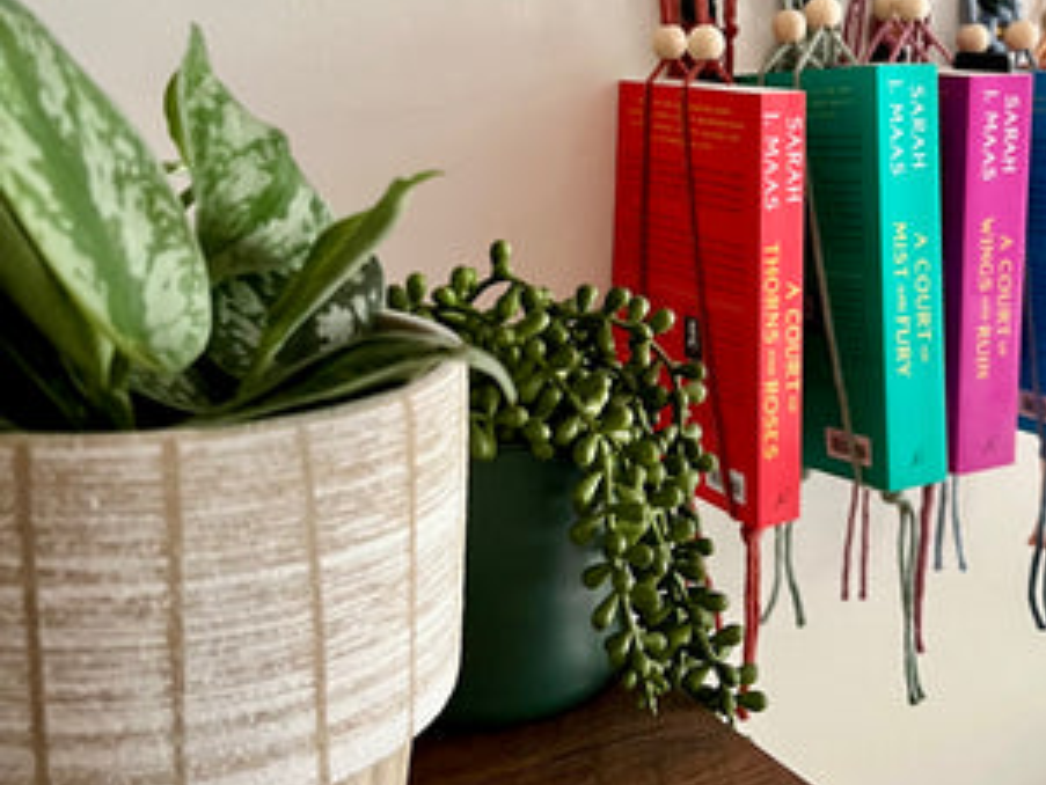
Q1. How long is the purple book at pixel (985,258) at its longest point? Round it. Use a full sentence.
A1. From one end to the other, the purple book at pixel (985,258) is roughly 19 centimetres.

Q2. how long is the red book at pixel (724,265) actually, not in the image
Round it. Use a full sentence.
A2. Based on the photo, the length of the red book at pixel (724,265) is estimated at 20 centimetres.

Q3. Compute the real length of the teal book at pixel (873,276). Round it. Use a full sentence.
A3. Based on the photo, the length of the teal book at pixel (873,276) is estimated at 20 centimetres.

